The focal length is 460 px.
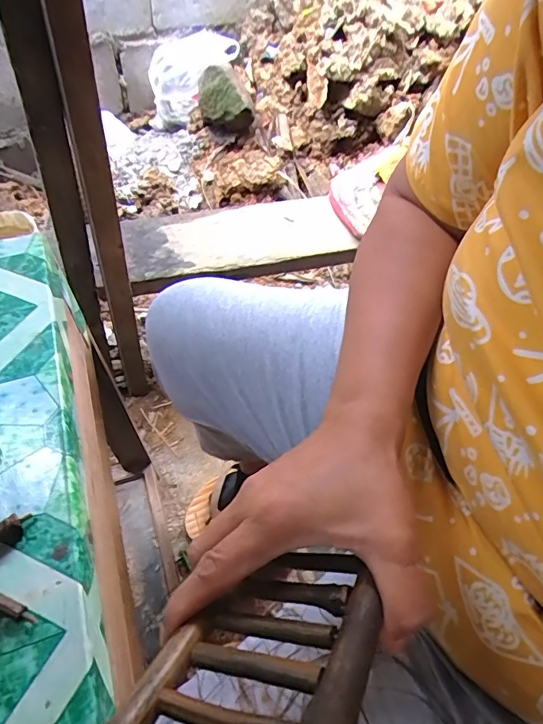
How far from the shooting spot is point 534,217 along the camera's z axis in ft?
0.699

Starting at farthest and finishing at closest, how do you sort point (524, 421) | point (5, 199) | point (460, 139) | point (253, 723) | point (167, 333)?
point (5, 199)
point (167, 333)
point (460, 139)
point (524, 421)
point (253, 723)

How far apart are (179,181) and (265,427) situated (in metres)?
1.049

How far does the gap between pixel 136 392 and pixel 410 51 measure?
116.9 centimetres

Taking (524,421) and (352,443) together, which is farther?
(352,443)

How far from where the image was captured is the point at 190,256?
2.914 ft

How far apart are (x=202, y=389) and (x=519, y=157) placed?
0.347m

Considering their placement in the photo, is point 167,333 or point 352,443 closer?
point 352,443

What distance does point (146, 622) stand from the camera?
0.710 metres

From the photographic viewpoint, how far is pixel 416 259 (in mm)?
334

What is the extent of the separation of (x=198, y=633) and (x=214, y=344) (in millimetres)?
286

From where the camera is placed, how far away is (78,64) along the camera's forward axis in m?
0.457

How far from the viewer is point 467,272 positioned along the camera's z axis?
0.254 m

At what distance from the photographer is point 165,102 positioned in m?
1.380

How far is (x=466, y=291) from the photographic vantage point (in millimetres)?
250

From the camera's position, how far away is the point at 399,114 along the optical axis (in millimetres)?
1304

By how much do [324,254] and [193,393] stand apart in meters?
0.526

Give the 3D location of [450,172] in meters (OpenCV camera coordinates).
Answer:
(0.118, -0.124, 0.305)

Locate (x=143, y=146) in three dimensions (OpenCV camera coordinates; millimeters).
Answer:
(-387, -650, 1398)

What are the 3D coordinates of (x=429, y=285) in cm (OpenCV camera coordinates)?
(11.0, -5.3, 32.2)

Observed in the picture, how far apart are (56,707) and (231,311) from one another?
0.329m

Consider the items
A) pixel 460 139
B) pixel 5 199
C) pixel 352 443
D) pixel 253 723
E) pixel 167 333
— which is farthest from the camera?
pixel 5 199

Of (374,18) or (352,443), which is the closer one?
(352,443)
